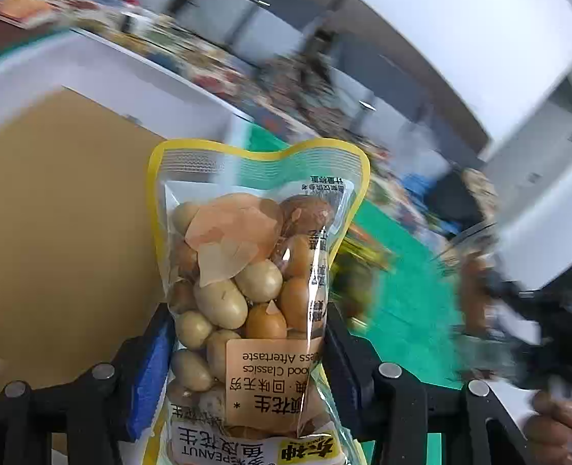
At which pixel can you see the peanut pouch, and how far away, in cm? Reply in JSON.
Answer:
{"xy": [256, 312], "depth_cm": 9.8}

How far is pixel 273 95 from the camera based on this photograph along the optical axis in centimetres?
107.4

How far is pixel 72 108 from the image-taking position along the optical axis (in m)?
0.359

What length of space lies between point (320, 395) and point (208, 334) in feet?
0.141

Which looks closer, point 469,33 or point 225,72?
point 225,72

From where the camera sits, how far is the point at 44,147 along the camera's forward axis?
29.5cm

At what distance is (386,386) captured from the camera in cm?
7.5

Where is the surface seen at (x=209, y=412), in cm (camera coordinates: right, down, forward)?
(-2.4, 6.0, 9.0)

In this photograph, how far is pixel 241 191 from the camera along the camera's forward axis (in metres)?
0.118

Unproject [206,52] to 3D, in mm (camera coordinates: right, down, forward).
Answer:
(-276, -671, 1009)

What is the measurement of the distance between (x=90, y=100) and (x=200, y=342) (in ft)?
1.543

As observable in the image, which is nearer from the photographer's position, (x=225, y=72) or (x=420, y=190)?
(x=225, y=72)

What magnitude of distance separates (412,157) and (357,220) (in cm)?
96.2

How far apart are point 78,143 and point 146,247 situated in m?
0.177

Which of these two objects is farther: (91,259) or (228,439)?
(91,259)

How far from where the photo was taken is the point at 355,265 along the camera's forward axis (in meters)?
0.476

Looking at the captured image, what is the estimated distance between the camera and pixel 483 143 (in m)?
1.639

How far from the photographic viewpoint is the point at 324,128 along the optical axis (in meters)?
1.136
